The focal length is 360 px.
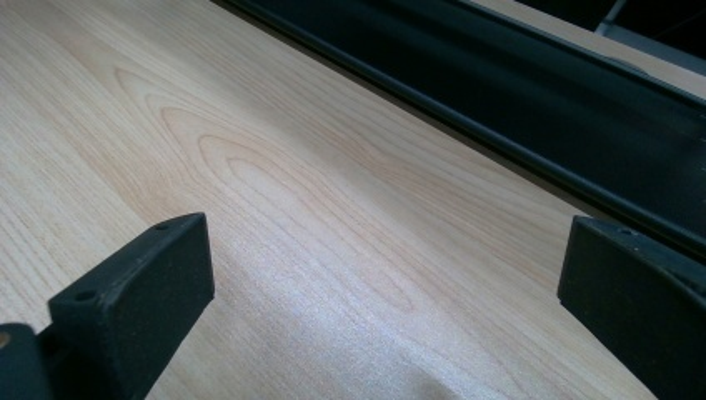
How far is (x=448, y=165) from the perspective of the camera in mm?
265

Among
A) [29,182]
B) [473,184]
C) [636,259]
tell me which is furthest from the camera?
[473,184]

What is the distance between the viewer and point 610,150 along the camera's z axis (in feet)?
0.93

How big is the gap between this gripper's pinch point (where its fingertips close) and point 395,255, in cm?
9.4

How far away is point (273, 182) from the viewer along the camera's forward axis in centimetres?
22.4

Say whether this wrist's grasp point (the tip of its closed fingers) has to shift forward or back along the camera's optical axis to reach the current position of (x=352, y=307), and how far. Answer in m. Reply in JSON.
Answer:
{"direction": "forward", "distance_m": 0.064}

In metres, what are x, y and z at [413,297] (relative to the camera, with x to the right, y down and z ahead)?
(0.031, 0.050, 0.186)

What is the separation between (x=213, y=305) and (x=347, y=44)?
26.8 centimetres

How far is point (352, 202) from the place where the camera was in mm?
224

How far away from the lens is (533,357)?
0.573 feet

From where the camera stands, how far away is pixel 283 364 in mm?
153

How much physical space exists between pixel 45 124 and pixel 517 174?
1.050 feet

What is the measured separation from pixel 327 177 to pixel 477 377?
13.9 cm

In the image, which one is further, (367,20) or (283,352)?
(367,20)

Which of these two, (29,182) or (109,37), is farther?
(109,37)

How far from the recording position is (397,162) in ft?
0.85

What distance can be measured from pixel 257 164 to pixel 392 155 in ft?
0.31

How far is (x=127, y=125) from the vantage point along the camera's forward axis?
0.770 ft

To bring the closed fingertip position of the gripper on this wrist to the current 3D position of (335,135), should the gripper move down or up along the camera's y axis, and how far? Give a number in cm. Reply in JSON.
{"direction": "up", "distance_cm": 5.4}

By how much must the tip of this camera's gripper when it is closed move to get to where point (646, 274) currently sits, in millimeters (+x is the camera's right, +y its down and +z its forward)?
(50, 8, -41)

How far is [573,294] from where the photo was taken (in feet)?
0.30

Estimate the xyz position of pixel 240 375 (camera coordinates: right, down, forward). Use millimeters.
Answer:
(-46, 72, 147)

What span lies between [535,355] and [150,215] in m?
0.21

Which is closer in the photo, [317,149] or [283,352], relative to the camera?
[283,352]

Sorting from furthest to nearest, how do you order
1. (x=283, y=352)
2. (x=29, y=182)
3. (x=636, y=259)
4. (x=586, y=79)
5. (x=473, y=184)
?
(x=586, y=79) → (x=473, y=184) → (x=29, y=182) → (x=283, y=352) → (x=636, y=259)

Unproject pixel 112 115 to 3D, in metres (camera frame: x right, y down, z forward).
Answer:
(-0.160, -0.056, 0.239)

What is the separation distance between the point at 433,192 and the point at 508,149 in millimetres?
79
